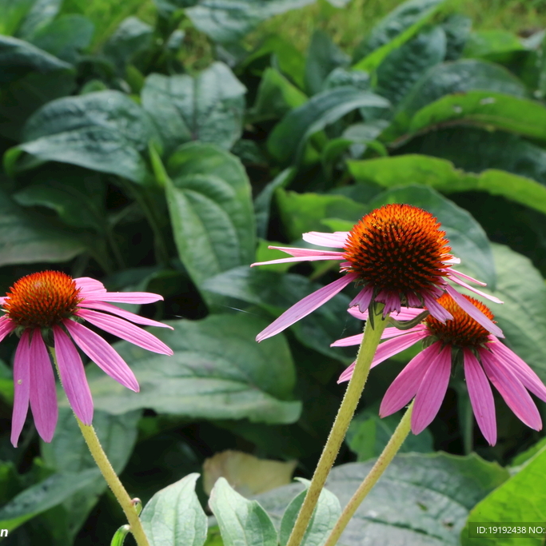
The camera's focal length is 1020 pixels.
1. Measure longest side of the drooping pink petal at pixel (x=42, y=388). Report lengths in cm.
3.5 cm
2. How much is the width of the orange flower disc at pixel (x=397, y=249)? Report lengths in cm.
3.3 cm
